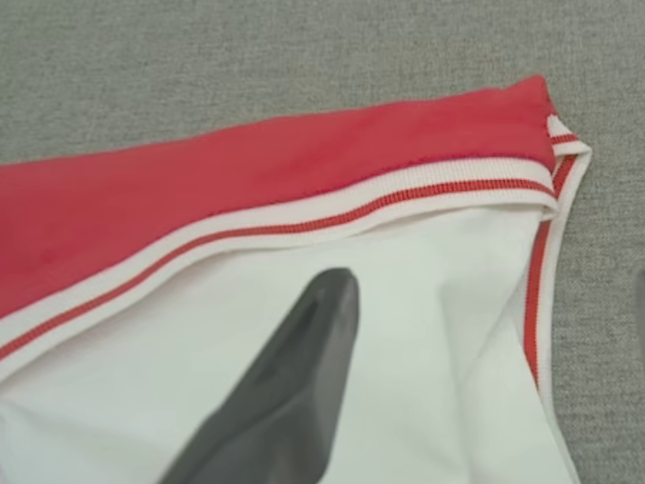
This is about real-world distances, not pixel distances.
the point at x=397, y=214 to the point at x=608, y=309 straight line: 0.063 m.
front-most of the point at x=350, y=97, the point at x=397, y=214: The point at x=397, y=214.
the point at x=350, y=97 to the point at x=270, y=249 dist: 0.070 m.
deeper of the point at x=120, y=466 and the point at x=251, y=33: The point at x=251, y=33.
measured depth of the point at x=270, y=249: 0.198 m.
